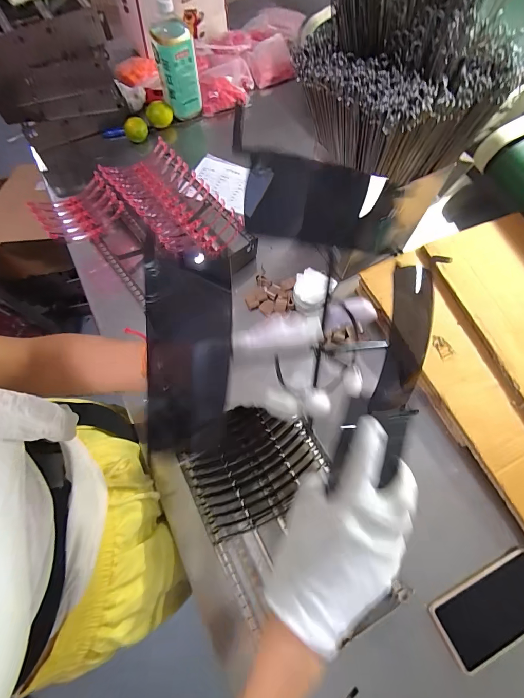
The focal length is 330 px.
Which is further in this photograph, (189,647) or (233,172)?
(189,647)

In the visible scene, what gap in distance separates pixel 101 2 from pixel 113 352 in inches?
43.96

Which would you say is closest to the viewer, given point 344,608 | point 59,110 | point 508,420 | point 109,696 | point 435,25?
point 344,608

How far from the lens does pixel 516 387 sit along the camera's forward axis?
1.797 ft

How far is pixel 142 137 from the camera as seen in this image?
778 millimetres

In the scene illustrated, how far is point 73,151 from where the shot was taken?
32.24 inches

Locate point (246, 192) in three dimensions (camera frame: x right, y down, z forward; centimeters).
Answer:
(-3.8, -36.1, 74.2)

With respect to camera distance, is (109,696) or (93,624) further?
(109,696)

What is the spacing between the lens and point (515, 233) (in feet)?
2.045

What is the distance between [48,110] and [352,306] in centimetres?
82.8

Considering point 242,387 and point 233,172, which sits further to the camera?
point 233,172

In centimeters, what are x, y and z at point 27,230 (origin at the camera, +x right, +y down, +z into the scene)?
(-79.2, -40.3, 107.3)

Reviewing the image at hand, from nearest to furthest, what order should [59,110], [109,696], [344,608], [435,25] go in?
1. [344,608]
2. [435,25]
3. [59,110]
4. [109,696]

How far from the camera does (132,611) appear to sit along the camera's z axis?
0.385m

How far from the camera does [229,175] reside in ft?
2.452

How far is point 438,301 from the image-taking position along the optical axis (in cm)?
58.5

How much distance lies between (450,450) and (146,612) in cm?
48.2

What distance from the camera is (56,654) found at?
12.17 inches

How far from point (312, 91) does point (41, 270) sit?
107.8 centimetres

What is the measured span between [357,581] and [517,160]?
2.465 ft

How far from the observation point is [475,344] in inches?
22.63

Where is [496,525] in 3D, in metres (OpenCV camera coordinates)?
(0.338, 0.253, 0.509)

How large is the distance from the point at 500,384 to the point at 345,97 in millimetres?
486
